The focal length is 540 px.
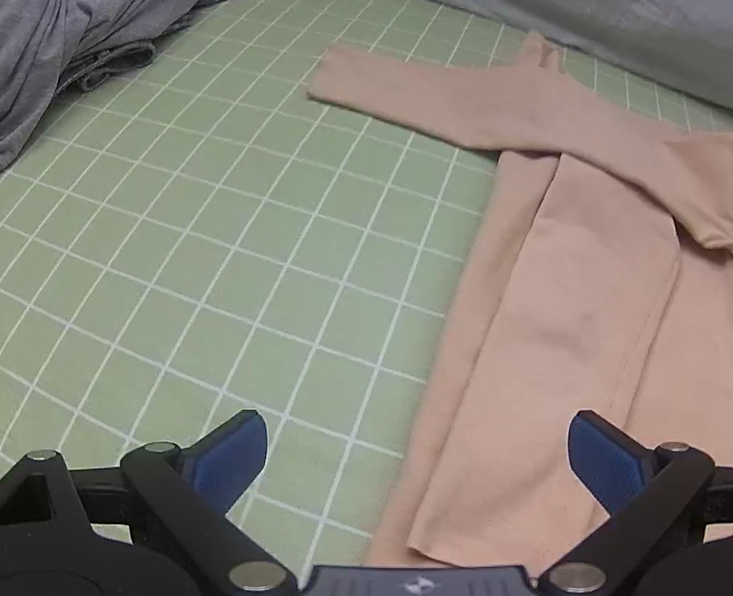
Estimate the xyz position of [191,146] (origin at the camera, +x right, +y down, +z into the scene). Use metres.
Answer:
(-0.139, -0.117, 0.399)

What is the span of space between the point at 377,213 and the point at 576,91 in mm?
219

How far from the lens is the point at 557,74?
1.418 feet

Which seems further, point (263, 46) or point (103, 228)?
point (263, 46)

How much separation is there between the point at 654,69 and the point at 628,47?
0.134ft

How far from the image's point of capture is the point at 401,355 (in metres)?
0.314

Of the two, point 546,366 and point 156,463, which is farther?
point 546,366

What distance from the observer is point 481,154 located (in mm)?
418

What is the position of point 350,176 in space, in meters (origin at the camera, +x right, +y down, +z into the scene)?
(-0.013, -0.088, 0.391)

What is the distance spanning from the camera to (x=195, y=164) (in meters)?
0.388

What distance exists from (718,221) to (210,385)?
1.336ft

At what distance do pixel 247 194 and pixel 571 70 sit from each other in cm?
37.5

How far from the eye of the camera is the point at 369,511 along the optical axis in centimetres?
26.3

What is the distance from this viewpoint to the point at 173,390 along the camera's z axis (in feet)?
0.953

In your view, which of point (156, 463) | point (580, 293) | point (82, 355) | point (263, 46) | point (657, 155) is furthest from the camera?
point (263, 46)

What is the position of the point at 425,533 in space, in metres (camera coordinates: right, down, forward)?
(0.026, 0.111, 0.239)

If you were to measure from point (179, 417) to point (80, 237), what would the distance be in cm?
15.6

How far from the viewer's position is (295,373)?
30.3 cm

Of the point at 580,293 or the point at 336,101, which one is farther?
the point at 336,101

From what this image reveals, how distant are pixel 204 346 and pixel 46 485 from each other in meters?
0.230

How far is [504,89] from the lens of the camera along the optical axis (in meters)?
0.438

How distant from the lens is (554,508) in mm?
252

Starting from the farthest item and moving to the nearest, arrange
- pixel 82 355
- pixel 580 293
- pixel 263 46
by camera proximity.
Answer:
pixel 263 46 > pixel 580 293 > pixel 82 355
